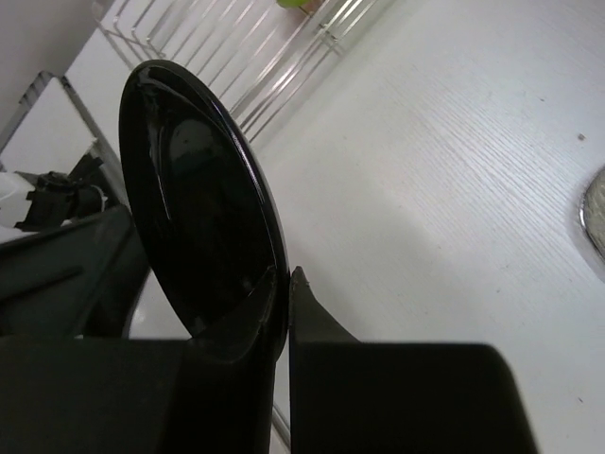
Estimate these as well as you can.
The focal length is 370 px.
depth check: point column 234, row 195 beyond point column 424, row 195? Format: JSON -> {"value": false}
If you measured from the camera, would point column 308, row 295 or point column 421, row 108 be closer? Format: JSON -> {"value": "point column 308, row 295"}
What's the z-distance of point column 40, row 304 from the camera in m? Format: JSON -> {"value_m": 0.179}
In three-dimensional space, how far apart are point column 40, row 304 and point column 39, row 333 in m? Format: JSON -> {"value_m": 0.014}
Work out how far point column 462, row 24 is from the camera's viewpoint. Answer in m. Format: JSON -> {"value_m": 0.431}
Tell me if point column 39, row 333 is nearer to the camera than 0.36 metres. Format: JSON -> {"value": true}
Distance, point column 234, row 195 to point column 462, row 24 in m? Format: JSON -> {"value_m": 0.403}
